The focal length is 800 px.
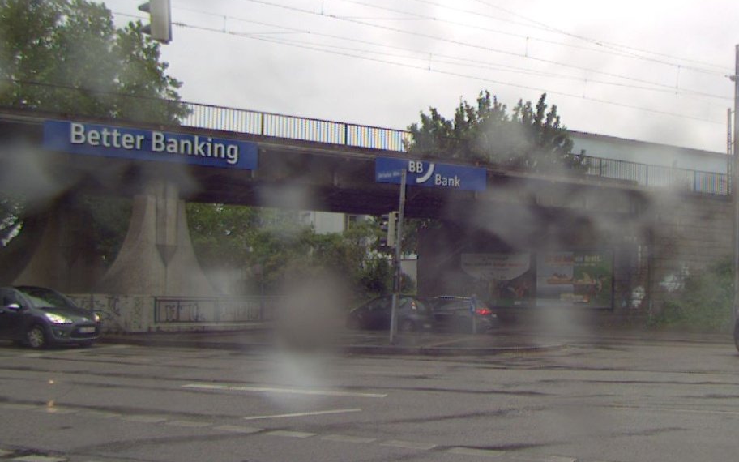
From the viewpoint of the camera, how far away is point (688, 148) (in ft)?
248

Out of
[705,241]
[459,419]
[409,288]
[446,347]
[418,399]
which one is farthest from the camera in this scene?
[409,288]

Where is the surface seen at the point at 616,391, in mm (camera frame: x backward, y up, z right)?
(-11100, -2183, 3524)

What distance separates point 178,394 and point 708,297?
30.5 m

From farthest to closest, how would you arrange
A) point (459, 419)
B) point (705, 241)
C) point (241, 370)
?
point (705, 241) → point (241, 370) → point (459, 419)

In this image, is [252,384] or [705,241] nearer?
[252,384]

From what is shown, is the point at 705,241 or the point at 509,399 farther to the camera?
the point at 705,241

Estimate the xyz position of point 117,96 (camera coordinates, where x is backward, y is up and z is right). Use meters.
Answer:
(-55.46, 8.68, -16.95)

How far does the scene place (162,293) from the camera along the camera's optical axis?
88.3ft

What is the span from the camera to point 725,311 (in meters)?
34.3

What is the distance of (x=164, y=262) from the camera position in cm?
2710

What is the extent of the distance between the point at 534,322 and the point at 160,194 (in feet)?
56.1

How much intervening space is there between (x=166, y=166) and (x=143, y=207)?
1.85 meters

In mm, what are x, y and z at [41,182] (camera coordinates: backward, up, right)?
(-29082, 1610, -11598)

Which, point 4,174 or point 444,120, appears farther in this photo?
point 444,120

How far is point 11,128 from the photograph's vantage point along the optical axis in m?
25.5

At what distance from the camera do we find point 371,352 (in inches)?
744

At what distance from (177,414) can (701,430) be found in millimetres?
5847

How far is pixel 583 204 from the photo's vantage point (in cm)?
3596

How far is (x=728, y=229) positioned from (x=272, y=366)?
80.7 feet

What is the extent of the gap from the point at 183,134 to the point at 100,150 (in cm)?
264

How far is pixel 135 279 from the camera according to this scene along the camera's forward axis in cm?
2589

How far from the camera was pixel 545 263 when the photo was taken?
3789 centimetres
